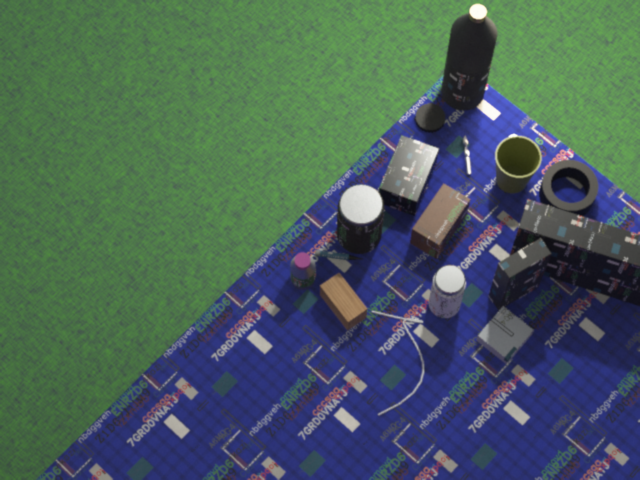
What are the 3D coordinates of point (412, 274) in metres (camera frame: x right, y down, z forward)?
(0.178, 0.066, 2.916)

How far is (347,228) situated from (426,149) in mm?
245

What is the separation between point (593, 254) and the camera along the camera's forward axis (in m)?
2.752

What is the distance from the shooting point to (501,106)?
305.3 centimetres

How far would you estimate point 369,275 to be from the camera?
9.563 feet

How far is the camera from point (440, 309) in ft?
9.313

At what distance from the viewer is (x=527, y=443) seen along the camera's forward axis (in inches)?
109.87

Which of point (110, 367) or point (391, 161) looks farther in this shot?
point (110, 367)

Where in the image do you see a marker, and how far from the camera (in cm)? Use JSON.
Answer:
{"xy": [336, 255], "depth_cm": 291.8}

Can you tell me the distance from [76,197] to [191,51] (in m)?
0.490

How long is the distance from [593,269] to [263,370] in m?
0.642

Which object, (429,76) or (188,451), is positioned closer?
(188,451)

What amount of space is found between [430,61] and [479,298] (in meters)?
1.135

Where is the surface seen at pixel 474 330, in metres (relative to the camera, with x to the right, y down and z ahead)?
(0.292, 0.171, 2.873)

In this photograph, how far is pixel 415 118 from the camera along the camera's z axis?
3030 millimetres

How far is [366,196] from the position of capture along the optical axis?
110.91 inches

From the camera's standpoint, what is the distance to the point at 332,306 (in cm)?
286.4

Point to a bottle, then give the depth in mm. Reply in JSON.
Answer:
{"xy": [468, 59], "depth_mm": 2857}

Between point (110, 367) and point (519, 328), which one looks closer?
point (519, 328)
